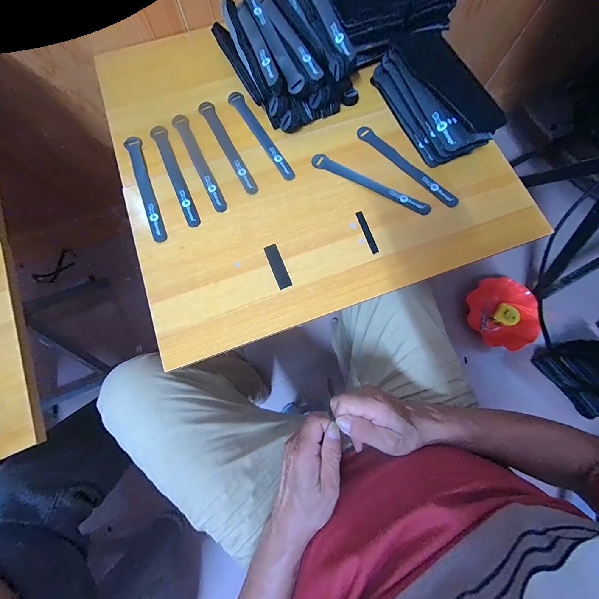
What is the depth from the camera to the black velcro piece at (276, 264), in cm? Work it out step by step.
Edges: (269, 246), (286, 288)
True size across the view: about 6.7 cm
Size in the image = sqrt((286 - 269)^2 + (288 - 246)^2) = 45 px
Focal length: about 260 px
Distance = focal length * true size / size in the image = 260 * 6.7 / 45 = 38.7 cm
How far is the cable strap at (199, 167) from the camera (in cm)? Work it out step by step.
Edges: (177, 115), (224, 211)
True size across the view: about 17.1 cm
Size in the image = sqrt((224 - 177)^2 + (211 - 115)^2) = 107 px
Distance = focal length * true size / size in the image = 260 * 17.1 / 107 = 41.6 cm
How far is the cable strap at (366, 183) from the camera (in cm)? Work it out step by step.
Edges: (312, 157), (429, 213)
True size across the view: about 20.2 cm
Size in the image = sqrt((429 - 312)^2 + (213 - 157)^2) = 130 px
Distance = focal length * true size / size in the image = 260 * 20.2 / 130 = 40.4 cm
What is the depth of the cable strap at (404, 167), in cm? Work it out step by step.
Edges: (358, 128), (458, 205)
True size across the view: about 20.0 cm
Size in the image = sqrt((458 - 358)^2 + (205 - 128)^2) = 126 px
Distance = focal length * true size / size in the image = 260 * 20.0 / 126 = 41.3 cm
